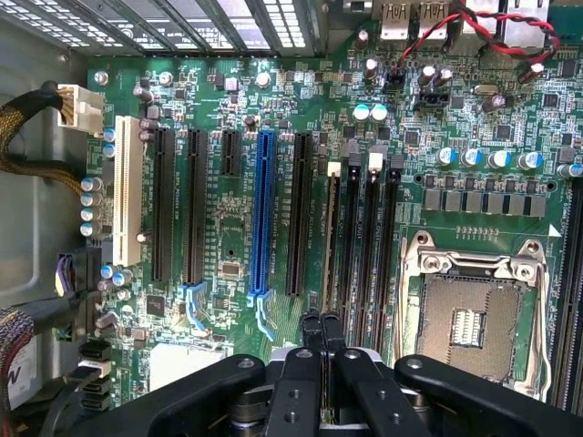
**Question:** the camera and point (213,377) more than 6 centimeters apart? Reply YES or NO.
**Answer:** YES

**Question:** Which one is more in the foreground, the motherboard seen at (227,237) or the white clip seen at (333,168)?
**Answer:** white clip

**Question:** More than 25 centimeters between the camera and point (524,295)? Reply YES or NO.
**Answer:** NO

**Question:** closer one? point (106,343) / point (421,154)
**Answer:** point (421,154)

